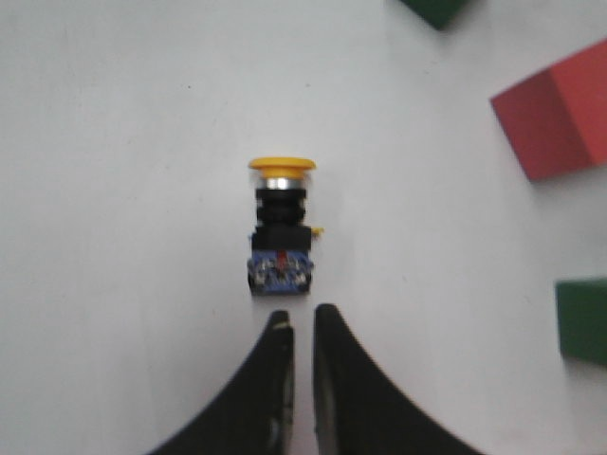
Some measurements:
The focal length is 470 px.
Question: Is point (343, 336) out past 200 millimeters from the camera?
Answer: no

Question: Find the button. Give the pixel, then the depth in millimeters.
Answer: (281, 227), 239 millimeters

Question: Estimate how far from the lens point (335, 165) is.
Answer: I'd estimate 282 millimeters.

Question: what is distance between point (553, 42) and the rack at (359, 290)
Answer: No rack in view, so I can't say.

